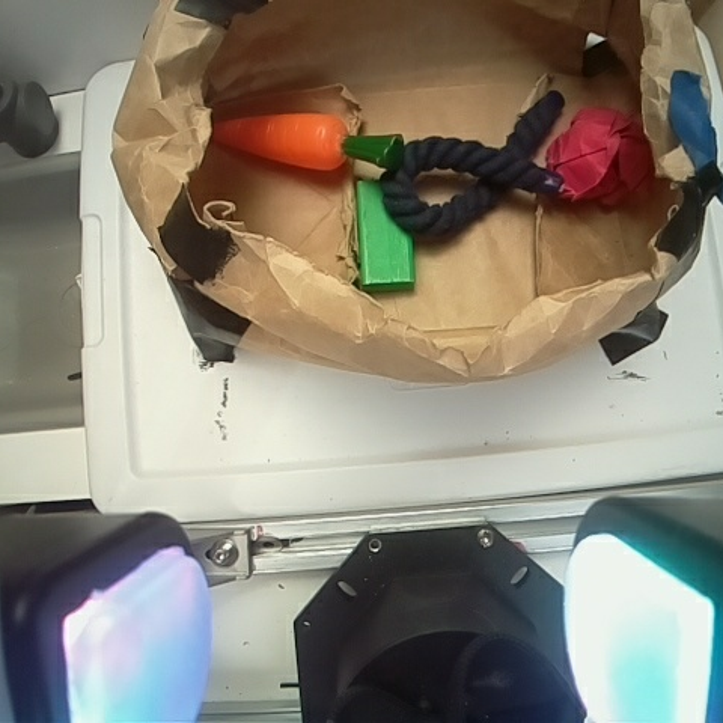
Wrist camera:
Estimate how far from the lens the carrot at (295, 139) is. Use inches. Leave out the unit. 10.5
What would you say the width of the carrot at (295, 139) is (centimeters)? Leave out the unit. 2.5
